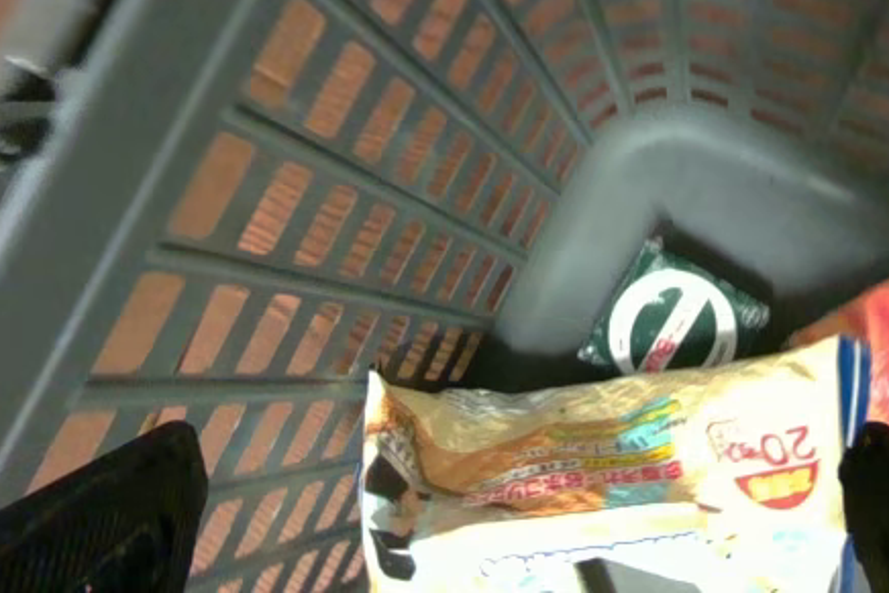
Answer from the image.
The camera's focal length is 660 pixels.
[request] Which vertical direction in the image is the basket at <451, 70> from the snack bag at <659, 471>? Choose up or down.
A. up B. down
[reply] A
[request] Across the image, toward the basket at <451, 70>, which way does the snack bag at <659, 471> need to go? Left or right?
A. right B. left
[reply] B
